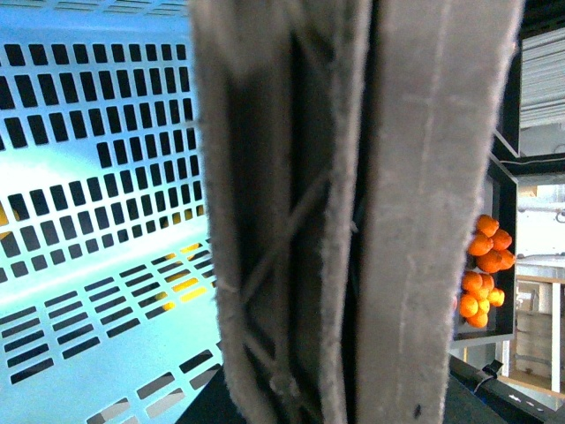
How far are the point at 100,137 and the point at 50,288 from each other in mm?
134

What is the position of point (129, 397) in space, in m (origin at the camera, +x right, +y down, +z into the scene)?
(-0.101, 0.119, 0.230)

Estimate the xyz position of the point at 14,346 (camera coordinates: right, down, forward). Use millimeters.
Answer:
(-194, 94, 253)

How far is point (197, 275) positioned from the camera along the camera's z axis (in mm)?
327

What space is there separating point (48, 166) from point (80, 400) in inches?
6.60

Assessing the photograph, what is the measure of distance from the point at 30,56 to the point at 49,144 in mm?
62

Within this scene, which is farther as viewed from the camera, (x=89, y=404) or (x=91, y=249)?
(x=91, y=249)

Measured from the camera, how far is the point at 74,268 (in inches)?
11.97

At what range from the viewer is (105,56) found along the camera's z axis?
0.872ft

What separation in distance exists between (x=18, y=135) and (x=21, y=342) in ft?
0.49

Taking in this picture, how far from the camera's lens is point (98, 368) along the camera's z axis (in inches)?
9.60

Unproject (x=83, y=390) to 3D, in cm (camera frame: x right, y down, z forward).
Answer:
(-13.1, 11.5, 23.0)

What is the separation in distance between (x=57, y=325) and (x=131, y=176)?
0.436 ft

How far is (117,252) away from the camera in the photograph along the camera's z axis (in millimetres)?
324

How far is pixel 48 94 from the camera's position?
25.4 cm

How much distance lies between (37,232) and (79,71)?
0.13m

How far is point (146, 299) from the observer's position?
0.984ft

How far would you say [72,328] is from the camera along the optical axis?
0.27 metres

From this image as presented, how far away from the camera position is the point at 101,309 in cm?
28.7
